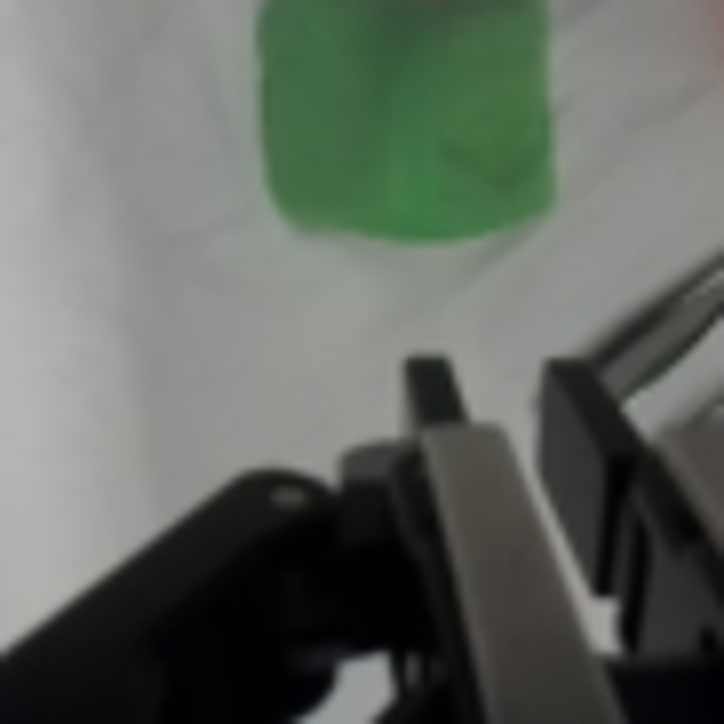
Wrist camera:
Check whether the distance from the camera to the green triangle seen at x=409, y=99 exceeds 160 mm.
Yes
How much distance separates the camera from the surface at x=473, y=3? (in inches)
Approx. 11.7 in
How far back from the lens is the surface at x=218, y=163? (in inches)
Approx. 13.5 in
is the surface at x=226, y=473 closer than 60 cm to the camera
Yes
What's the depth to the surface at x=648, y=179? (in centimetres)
Approx. 35.1 cm
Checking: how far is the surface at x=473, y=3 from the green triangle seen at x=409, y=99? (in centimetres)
Approx. 3.9 cm
